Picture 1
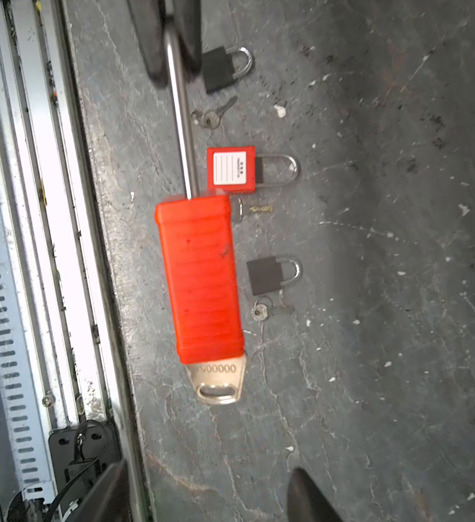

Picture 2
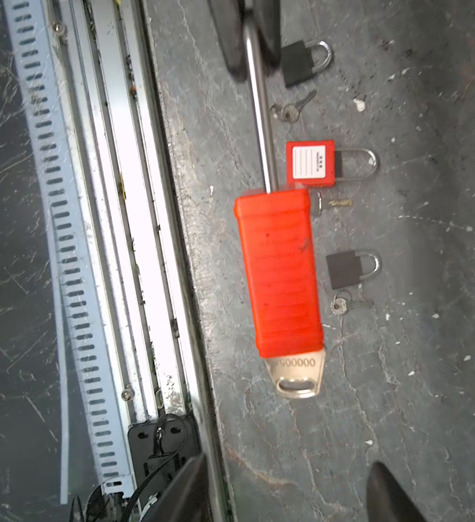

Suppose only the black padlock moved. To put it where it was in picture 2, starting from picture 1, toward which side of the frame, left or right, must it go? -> right
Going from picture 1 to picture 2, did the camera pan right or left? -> left
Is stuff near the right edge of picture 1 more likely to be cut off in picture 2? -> yes
